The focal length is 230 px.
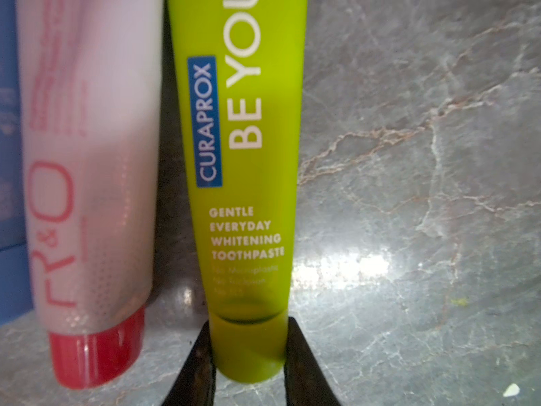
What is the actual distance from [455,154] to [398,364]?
0.319 ft

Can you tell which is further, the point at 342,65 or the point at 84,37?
the point at 342,65

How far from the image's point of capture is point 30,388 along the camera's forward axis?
93 millimetres

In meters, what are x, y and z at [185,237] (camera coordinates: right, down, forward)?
(-0.034, 0.013, 0.087)

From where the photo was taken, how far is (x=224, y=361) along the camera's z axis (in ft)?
0.248

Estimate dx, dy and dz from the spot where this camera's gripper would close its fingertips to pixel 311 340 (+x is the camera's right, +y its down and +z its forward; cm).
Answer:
(2.8, 1.1, 1.5)

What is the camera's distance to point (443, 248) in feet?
0.353

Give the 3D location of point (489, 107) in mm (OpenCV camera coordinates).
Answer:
(82, -34, 94)

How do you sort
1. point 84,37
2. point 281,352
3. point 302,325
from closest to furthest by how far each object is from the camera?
point 84,37, point 281,352, point 302,325

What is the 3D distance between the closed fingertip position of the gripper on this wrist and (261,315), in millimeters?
29

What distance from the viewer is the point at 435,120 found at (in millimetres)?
92

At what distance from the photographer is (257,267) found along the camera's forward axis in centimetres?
6.8

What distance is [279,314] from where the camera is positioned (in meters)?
0.075

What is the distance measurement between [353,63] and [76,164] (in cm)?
9.0

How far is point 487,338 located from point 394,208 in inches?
3.49

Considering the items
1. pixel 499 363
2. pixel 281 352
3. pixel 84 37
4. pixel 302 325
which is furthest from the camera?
pixel 499 363

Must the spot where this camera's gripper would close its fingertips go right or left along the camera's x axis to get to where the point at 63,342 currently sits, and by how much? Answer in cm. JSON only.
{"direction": "left", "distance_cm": 4.9}

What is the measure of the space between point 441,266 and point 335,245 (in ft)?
0.168

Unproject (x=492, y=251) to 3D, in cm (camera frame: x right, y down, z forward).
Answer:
(9.8, 2.1, 11.2)

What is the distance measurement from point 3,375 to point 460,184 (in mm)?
210

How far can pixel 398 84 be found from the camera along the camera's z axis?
87mm

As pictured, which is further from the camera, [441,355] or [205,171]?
[441,355]

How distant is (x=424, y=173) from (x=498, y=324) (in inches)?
3.50

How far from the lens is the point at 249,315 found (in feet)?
0.233

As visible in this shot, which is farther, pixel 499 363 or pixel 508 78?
pixel 499 363

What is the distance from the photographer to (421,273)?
0.358 ft

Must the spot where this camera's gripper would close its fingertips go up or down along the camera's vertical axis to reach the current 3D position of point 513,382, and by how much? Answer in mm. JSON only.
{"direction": "down", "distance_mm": 41}
